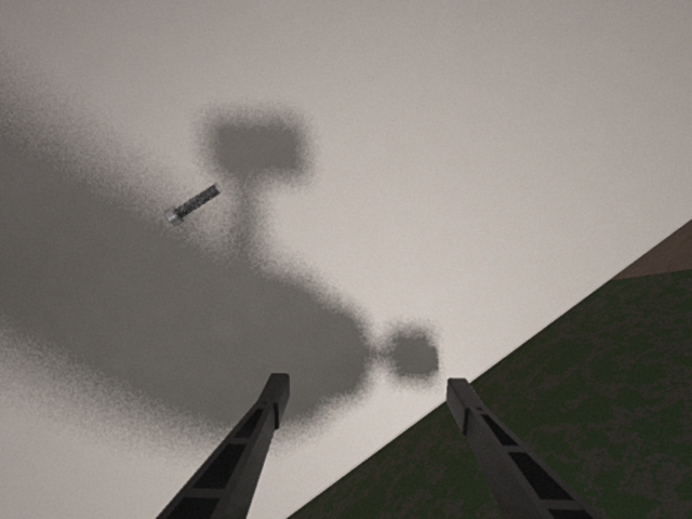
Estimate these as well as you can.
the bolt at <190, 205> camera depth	8.0 in
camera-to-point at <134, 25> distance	9.6 in
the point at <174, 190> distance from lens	8.5 in
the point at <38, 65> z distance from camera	9.4 in
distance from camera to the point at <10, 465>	7.3 in
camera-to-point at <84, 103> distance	9.1 in
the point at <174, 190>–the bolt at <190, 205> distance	1.0 in
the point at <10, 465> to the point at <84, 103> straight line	9.8 in
